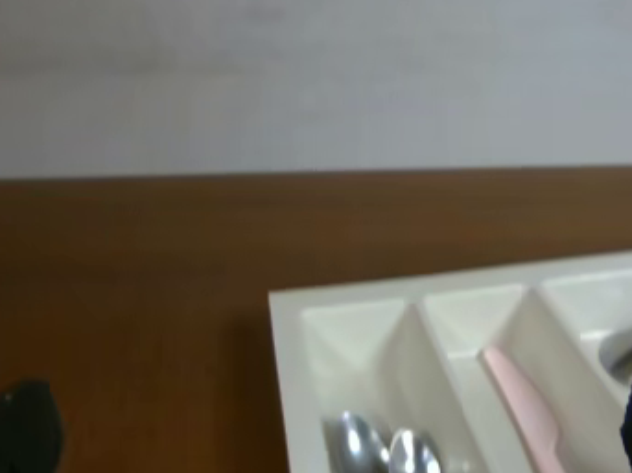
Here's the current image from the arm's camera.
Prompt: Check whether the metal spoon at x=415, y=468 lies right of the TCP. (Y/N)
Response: Y

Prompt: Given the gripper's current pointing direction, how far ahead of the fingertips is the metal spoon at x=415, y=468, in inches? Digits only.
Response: 5.6

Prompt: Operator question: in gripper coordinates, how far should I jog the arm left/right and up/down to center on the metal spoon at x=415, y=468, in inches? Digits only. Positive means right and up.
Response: 1.4, -7.4

